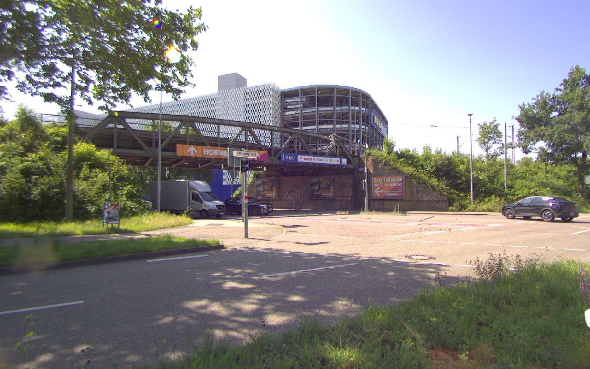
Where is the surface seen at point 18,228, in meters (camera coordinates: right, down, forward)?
(-11.15, 1.71, 12.66)

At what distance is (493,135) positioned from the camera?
42194 mm

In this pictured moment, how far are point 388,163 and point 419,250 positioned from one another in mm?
28965

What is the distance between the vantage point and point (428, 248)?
9018 millimetres

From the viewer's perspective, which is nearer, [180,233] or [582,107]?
[180,233]

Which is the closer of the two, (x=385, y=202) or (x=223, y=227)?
(x=223, y=227)

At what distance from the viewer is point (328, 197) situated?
130 ft

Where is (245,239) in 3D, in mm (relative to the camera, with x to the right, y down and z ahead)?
(-1831, 1972, 11598)

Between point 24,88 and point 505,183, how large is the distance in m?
42.7

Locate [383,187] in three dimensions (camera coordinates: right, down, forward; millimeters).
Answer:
(10515, 334, 36519)

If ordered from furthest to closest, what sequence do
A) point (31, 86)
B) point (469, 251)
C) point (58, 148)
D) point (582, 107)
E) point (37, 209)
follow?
1. point (582, 107)
2. point (58, 148)
3. point (37, 209)
4. point (31, 86)
5. point (469, 251)

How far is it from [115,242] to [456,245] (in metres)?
10.4

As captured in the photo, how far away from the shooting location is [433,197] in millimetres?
34391

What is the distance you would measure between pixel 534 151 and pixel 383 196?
35.4m

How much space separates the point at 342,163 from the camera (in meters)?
37.9

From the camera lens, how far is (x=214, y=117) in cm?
3042

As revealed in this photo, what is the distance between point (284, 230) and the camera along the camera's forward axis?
14937mm

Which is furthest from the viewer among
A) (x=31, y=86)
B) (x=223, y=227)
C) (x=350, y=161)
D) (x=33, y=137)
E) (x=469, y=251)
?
(x=350, y=161)

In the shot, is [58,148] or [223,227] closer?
[223,227]

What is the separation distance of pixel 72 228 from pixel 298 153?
24.1 m

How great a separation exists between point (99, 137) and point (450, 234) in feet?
89.8

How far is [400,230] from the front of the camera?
1444cm

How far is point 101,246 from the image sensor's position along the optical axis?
8461 millimetres
